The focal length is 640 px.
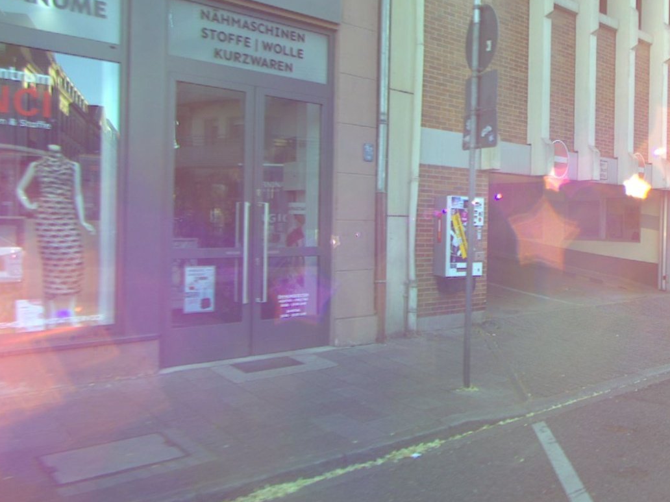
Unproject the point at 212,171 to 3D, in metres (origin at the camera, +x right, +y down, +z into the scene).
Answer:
(-1.77, -1.12, 9.52)

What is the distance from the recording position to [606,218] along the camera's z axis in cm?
1453

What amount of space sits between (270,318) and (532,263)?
966cm

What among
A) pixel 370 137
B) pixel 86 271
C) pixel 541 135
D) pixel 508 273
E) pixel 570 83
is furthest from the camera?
pixel 508 273

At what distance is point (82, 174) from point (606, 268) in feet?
38.5

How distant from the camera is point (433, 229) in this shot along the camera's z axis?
8.37 meters

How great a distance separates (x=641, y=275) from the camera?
1387cm

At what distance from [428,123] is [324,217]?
201cm

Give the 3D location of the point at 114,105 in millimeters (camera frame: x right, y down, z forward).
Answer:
(-2057, -1320, 6159)

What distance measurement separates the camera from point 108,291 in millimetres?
6215

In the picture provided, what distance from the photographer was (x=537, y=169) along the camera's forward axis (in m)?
9.69

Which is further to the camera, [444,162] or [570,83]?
[570,83]

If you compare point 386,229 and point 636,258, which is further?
point 636,258

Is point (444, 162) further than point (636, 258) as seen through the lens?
No

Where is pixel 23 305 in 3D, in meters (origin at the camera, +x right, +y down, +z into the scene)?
(-2.68, 0.45, 5.81)

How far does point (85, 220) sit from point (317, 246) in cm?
245

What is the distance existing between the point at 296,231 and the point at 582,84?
224 inches

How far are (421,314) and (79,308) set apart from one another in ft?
13.2

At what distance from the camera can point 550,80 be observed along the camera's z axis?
9.55m

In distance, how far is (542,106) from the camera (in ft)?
31.4

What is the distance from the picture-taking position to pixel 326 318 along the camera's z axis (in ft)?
24.2

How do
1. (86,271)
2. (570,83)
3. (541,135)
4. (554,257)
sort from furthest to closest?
1. (554,257)
2. (570,83)
3. (541,135)
4. (86,271)

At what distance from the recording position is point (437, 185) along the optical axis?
837cm
